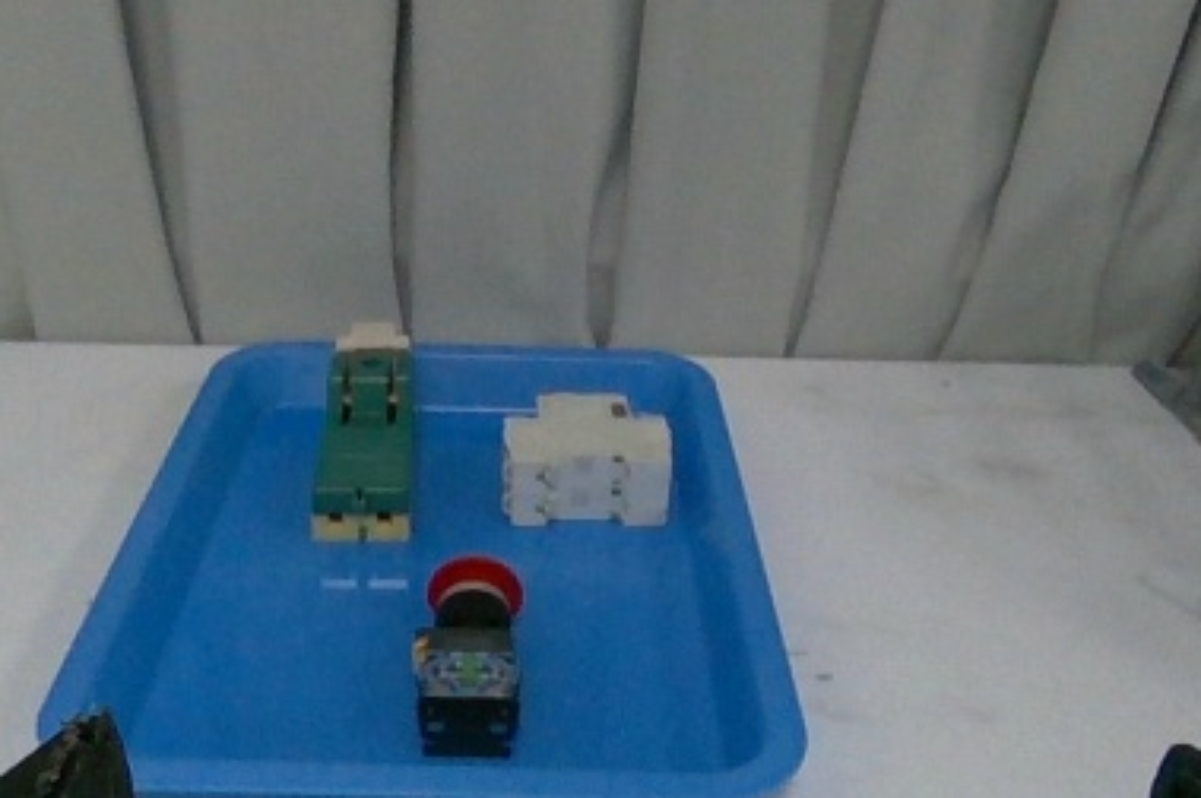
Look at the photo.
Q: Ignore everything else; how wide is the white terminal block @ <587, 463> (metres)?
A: 0.076 m
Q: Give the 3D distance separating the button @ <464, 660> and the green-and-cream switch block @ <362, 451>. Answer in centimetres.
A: 16.6 cm
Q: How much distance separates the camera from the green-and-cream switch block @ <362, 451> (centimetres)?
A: 59.6 cm
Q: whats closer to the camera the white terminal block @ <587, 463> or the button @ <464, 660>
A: the button
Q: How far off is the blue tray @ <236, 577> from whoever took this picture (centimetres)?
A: 55.3 cm
